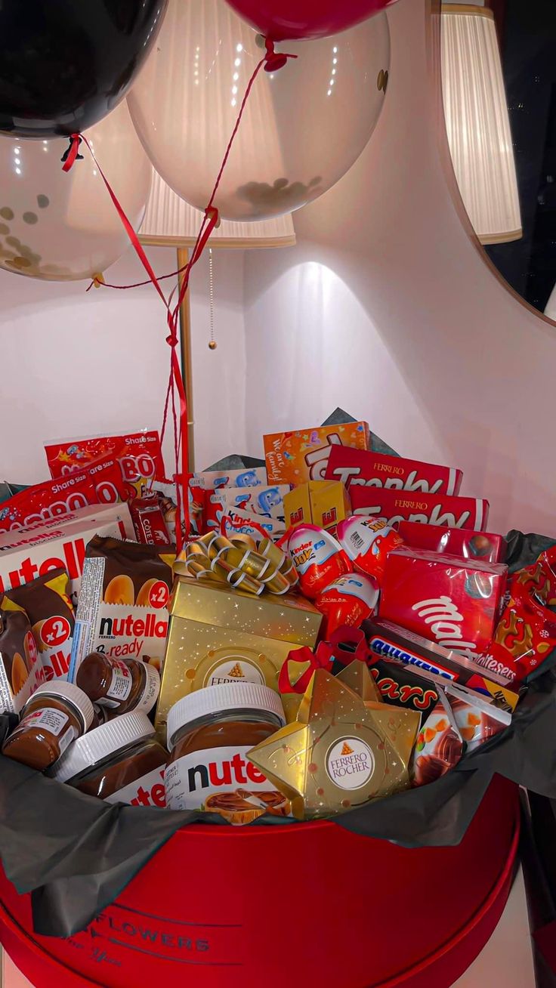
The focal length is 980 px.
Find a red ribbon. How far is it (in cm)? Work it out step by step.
Position in the image: (173, 312)
Edges: (177, 549), (267, 39)
Apparent size = sqrt((267 - 177)^2 + (549 - 39)^2) = 518 px
Real size: about 44.5 cm
Depth = focal length * real size / apparent size = 980 * 44.5 / 518 = 84.2 cm
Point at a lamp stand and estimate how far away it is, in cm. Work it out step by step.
Position in the image: (186, 356)
Edges: (182, 247), (192, 470)
Apparent size = sqrt((192 - 182)^2 + (470 - 247)^2) = 223 px
Real size: about 32.6 cm
Depth = focal length * real size / apparent size = 980 * 32.6 / 223 = 143.3 cm
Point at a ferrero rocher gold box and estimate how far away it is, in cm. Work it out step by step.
Position in the image: (229, 637)
Edges: (164, 663), (314, 608)
Apparent size = sqrt((314 - 164)^2 + (663 - 608)^2) = 160 px
Real size: about 13.2 cm
Depth = focal length * real size / apparent size = 980 * 13.2 / 160 = 80.8 cm
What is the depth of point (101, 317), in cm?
175.9
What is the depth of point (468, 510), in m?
0.974
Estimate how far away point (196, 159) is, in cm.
85.6
